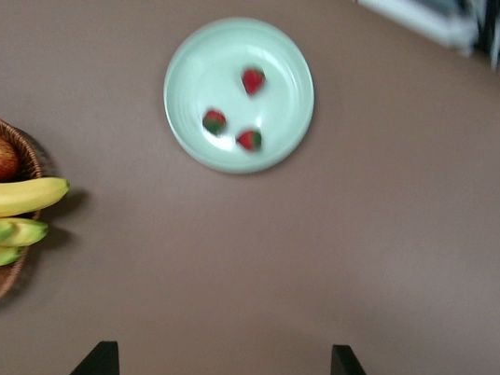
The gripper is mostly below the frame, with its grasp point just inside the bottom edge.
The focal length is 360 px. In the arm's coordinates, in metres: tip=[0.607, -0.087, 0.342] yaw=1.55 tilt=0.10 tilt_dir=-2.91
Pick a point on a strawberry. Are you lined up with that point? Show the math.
Strawberry: at (252, 76)
Spot straight below the gripper: (247, 274)
Gap right in the picture ≈ 0.011 m
Gap up in the picture ≈ 0.262 m
Picture right, in the arm's axes = (cos(yaw), sin(yaw)) = (cos(1.55), sin(1.55)) = (0.021, 1.000)
Picture up, in the arm's axes = (-sin(yaw), cos(yaw)) = (-1.000, 0.021)
Move = gap right × picture right + gap up × picture up = 0.011 × (0.021, 1.000) + 0.262 × (-1.000, 0.021) = (-0.262, 0.017) m
New position = tip + move = (0.607, -0.087) + (-0.262, 0.017) = (0.345, -0.070) m
Length of the move = √((-0.262)² + 0.017²) = 0.263 m
Lined up (within 0.02 m)? 0.263 ≥ 0.02, so no
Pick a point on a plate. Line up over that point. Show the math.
Plate: at (202, 79)
Spot straight below the gripper: (247, 274)
Gap right in the picture ≈ -0.058 m
Gap up in the picture ≈ 0.271 m
Picture right, in the arm's axes = (cos(yaw), sin(yaw)) = (cos(1.55), sin(1.55)) = (0.021, 1.000)
Picture up, in the arm's axes = (-sin(yaw), cos(yaw)) = (-1.000, 0.021)
Move = gap right × picture right + gap up × picture up = -0.058 × (0.021, 1.000) + 0.271 × (-1.000, 0.021) = (-0.272, -0.052) m
New position = tip + move = (0.607, -0.087) + (-0.272, -0.052) = (0.335, -0.139) m
Length of the move = √((-0.272)² + (-0.052)²) = 0.277 m
Lined up before moving (within 0.02 m)? 0.277 ≥ 0.02, so no
